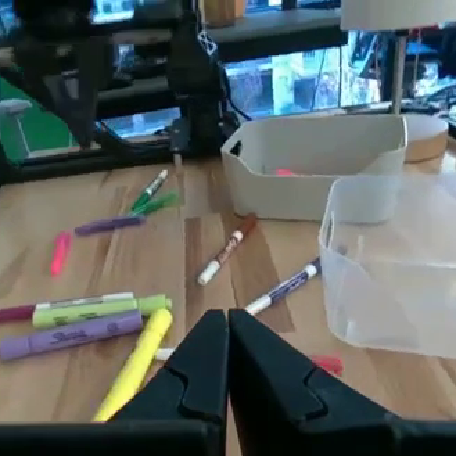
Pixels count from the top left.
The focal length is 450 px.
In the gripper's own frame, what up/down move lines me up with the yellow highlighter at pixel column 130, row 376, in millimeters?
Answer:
It's 139 mm down in the gripper's frame.
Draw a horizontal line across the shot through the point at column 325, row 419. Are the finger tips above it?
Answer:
Yes.
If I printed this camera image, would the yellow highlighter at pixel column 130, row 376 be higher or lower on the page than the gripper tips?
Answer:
The yellow highlighter at pixel column 130, row 376 is lower in the camera image.
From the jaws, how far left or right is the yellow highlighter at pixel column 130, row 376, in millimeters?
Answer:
49 mm left or so.
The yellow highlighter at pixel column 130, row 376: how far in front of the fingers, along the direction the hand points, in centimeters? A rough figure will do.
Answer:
17 cm along the approach axis.
